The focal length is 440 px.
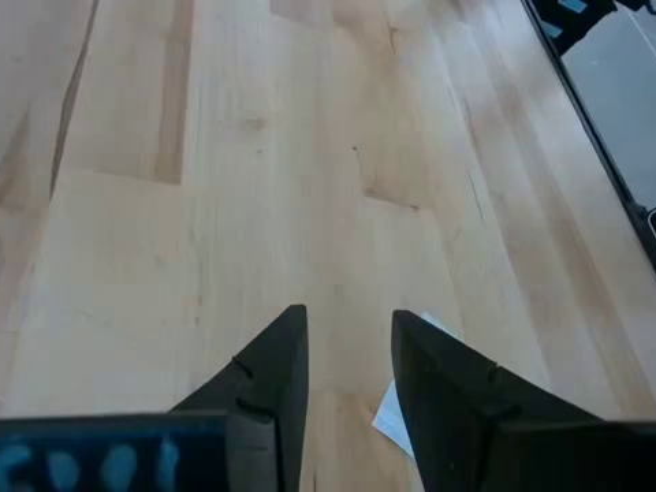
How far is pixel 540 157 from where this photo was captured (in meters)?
0.315

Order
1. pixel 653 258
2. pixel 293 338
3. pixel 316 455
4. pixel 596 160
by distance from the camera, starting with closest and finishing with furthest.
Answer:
1. pixel 293 338
2. pixel 316 455
3. pixel 653 258
4. pixel 596 160

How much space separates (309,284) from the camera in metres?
0.181

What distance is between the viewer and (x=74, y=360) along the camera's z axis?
13.1 cm

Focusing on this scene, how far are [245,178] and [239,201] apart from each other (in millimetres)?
13

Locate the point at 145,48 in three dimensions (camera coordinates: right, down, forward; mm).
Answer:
(-85, -92, 203)

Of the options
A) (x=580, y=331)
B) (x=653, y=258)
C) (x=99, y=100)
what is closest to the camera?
(x=99, y=100)

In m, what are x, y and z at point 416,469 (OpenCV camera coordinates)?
(0.032, 0.083, 0.163)

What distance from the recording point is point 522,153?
0.307m

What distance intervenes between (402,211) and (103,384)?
0.155 metres

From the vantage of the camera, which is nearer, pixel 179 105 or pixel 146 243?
pixel 146 243

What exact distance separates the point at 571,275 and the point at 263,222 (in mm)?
190

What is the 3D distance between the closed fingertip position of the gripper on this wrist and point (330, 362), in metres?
0.064

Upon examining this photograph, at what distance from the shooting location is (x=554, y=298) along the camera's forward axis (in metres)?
0.247

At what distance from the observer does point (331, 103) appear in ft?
0.800

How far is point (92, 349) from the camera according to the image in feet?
0.442

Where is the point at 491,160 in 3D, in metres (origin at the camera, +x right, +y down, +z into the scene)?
(0.104, -0.055, 0.286)

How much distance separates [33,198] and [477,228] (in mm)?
209

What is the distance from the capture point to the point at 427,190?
24.3cm

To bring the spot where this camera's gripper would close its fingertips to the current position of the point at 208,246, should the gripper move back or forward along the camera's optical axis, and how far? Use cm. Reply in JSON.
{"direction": "forward", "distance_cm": 6.0}

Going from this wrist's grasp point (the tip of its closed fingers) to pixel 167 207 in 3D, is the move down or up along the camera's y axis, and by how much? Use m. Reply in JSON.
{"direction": "up", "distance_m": 0.035}

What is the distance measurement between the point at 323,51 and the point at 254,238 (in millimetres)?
142

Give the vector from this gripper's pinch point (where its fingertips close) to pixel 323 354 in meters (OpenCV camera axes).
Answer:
(-0.009, 0.021, 0.059)

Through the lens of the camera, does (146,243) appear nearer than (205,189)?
Yes

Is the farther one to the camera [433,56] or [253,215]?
[433,56]

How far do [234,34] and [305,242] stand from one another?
0.127 meters

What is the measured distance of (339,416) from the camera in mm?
160
